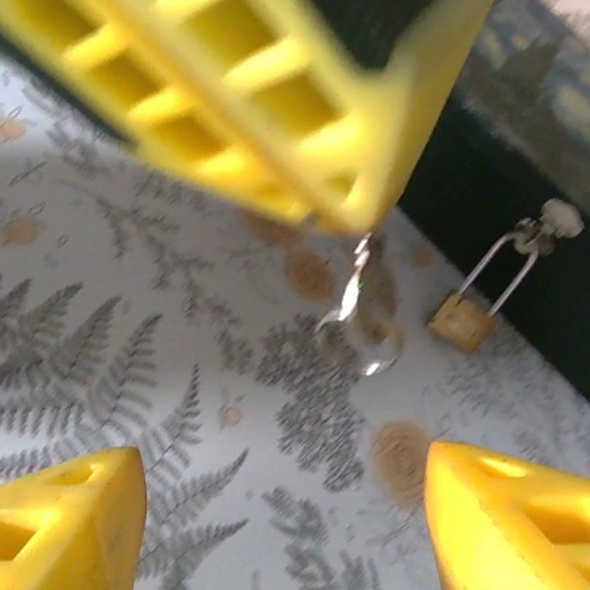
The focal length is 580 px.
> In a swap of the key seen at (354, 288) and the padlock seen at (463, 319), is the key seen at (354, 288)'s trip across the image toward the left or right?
right
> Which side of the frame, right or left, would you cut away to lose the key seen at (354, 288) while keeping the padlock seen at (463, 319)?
left
